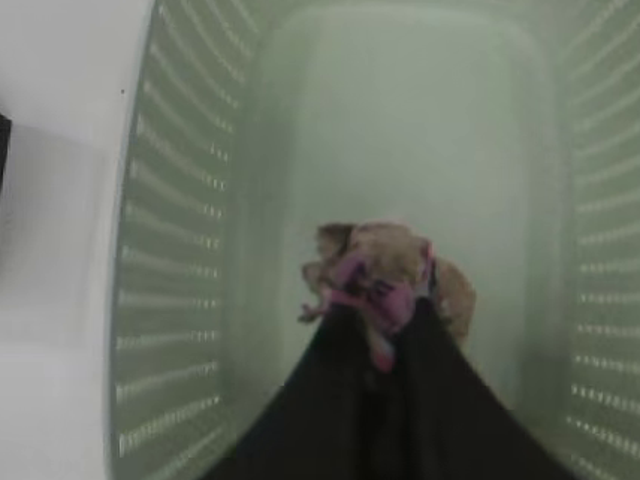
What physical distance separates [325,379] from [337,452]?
0.59 inches

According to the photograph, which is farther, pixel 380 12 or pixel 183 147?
pixel 380 12

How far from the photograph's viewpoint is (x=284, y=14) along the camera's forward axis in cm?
29.1

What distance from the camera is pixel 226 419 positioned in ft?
0.866

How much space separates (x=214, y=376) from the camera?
0.866 ft

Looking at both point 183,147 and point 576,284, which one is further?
point 576,284

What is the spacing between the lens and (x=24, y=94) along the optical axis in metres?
0.296

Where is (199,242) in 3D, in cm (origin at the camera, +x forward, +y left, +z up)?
(25.7, 4.1, -0.1)

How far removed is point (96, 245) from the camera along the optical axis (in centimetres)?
28.6

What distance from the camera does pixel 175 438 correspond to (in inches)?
8.74

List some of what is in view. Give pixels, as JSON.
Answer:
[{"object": "pink-and-brown paper scrap", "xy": [380, 271]}]

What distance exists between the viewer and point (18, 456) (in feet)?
0.908

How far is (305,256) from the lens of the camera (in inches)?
11.00

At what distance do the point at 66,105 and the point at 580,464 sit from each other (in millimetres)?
228

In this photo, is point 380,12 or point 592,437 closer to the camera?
point 592,437

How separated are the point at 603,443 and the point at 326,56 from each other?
17.3 centimetres

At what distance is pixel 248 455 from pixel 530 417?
21.2cm

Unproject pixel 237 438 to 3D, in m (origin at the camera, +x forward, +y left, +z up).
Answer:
(0.263, 0.028, -0.067)
